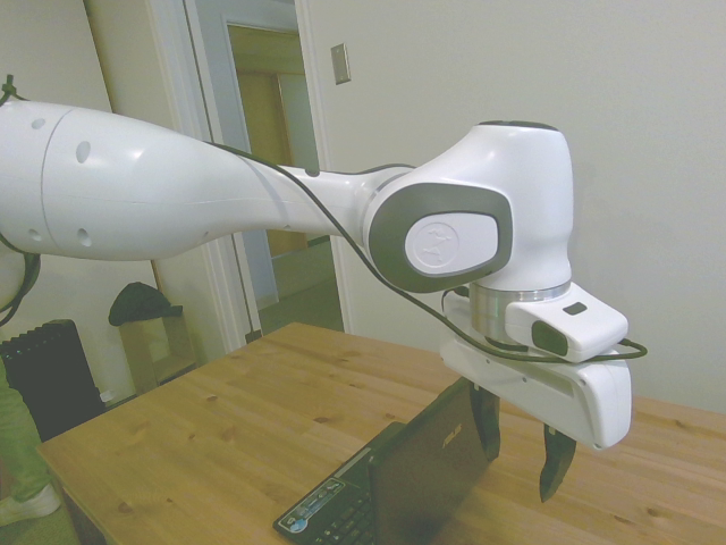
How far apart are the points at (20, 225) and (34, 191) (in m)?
0.028
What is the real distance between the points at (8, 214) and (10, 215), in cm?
0.1
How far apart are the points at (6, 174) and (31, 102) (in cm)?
5.8
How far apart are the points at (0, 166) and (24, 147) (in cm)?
1.8
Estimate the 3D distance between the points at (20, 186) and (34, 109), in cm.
5.5
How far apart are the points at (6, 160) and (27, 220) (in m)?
0.038
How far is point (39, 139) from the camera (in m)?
0.278
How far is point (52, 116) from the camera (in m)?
0.288
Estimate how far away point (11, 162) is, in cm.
27.3
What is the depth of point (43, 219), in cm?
28.7
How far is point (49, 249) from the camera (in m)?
0.308
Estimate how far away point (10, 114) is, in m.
0.283
